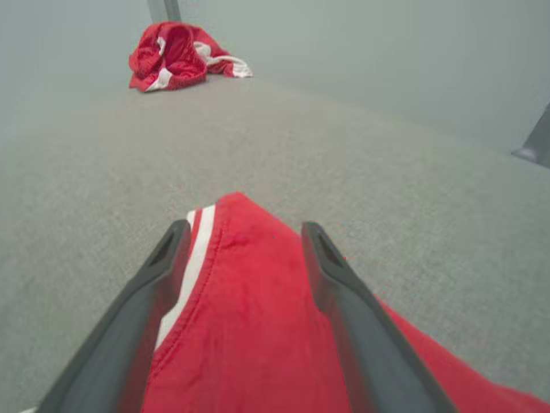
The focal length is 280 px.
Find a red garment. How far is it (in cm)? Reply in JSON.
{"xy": [179, 53], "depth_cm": 44.6}
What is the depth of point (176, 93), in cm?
42.5
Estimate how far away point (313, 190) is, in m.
0.230
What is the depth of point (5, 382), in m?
0.166
